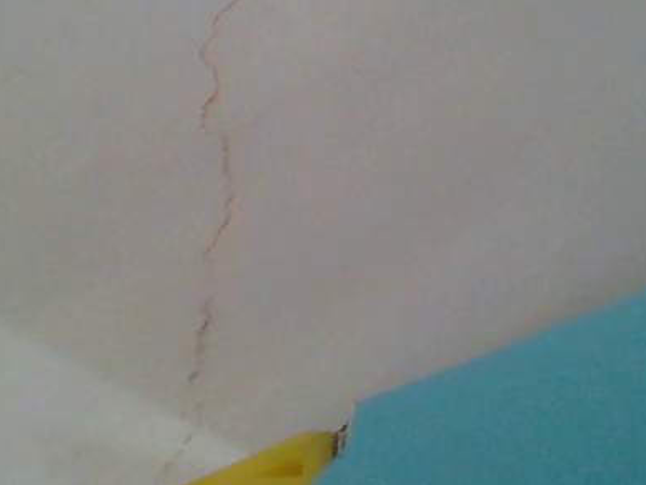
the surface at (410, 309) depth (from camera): 15 centimetres
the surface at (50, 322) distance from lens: 15 centimetres
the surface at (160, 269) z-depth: 15 centimetres
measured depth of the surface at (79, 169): 16 centimetres
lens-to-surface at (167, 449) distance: 14 centimetres
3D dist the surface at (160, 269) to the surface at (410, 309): 6 centimetres
